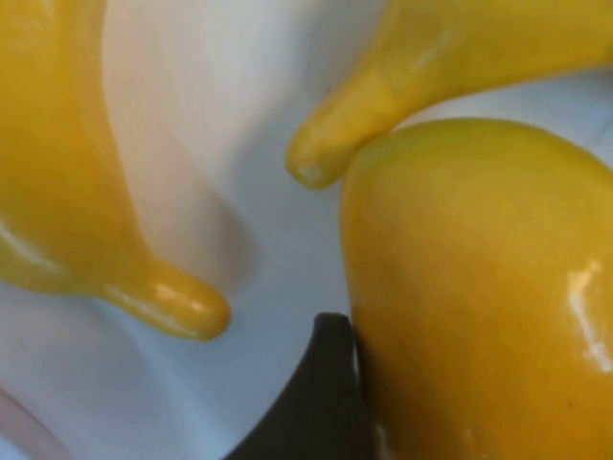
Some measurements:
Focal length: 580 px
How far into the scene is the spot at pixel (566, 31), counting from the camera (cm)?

8.8

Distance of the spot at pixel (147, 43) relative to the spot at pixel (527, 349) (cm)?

9.4

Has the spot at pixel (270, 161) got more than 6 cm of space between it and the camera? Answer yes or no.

Yes.

